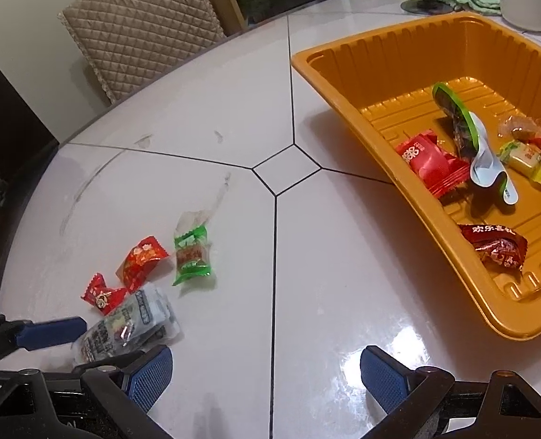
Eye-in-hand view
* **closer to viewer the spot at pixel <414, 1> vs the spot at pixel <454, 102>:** the spot at pixel <454, 102>
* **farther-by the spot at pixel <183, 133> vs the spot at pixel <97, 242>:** 6.9 centimeters
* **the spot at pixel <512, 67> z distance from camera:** 25.1 centimeters
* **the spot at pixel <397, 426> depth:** 6.0 centimeters
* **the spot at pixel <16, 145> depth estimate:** 234.9 centimeters
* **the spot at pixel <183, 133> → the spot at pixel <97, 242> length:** 15.5 centimeters
